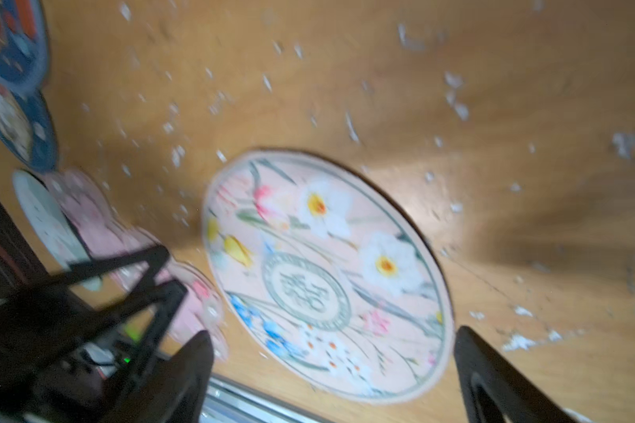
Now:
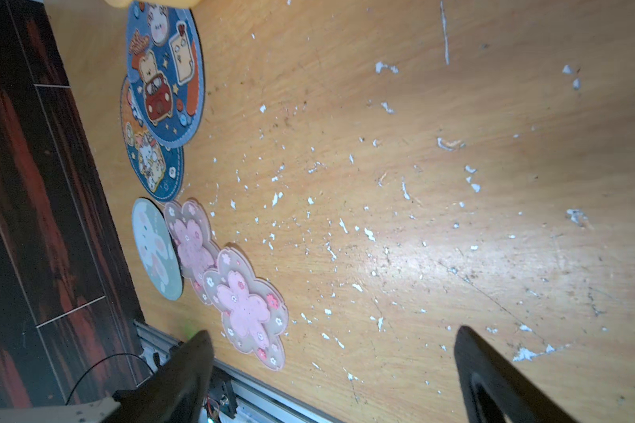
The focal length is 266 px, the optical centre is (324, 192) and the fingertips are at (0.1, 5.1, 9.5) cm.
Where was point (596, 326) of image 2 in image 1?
[628, 308]
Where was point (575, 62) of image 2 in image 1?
out of view
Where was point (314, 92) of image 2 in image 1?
out of view
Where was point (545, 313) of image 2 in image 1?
[554, 292]
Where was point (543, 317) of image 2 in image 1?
[550, 298]
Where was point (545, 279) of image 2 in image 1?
[560, 249]
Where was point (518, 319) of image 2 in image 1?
[514, 301]
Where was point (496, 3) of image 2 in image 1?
out of view
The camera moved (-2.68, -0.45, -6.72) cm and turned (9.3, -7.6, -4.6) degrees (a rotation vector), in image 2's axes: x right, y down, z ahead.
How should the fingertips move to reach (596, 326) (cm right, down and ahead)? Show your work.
In image 1: (628, 308)
Lens distortion: small
Without the rotation = (628, 308) rotated by (-9.3, 7.6, 4.6) degrees = (753, 430)
Disparity in x = 753 − 596 = 157 px
Pixels from centre = 753 − 324 = 429 px
Depth = (focal length × move right − pixels from centre × move ahead) / disparity = (266 × (-2.68) − 429 × (-6.72)) / 157 = (-712.88 − (-2882.88)) / 157 = 2170 / 157 = 13.8 cm
Right of the camera ≈ 14.2 cm
Down from the camera ≈ 6.5 cm
From the fingertips = (right, down, depth) − fingertips = (14.2, 6.5, 13.8) − (0.1, 5.1, 9.5) = (14.1, 1.4, 4.3) cm
Between the fingers? no
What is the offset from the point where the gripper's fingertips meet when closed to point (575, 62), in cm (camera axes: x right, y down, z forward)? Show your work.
In image 1: out of view, so can't triangulate
Estimated depth ≈ 12.2 cm
Right of the camera ≈ 11.6 cm
Down from the camera ≈ -5.6 cm
From the fingertips = (right, down, depth) − fingertips = (11.6, -5.6, 12.2) − (0.1, 5.1, 9.5) = (11.5, -10.7, 2.7) cm
Between the fingers? no
